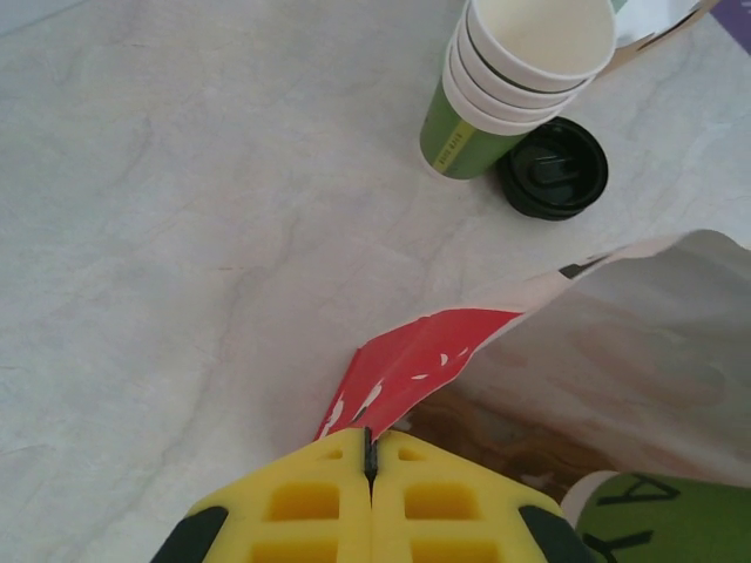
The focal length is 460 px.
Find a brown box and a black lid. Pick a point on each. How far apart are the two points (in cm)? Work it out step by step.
Brown box: at (627, 53), depth ≈ 43.0 cm
Black lid: at (554, 173), depth ≈ 39.4 cm
Offset in the image plane ≈ 14.9 cm
Depth offset = 43.0 - 39.4 = 3.6 cm
Total distance = √(offset in the image plane² + depth offset²) = √(14.9² + 3.6²) = 15.3 cm
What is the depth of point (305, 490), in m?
0.072
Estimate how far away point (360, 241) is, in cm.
36.9
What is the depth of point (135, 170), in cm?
35.1
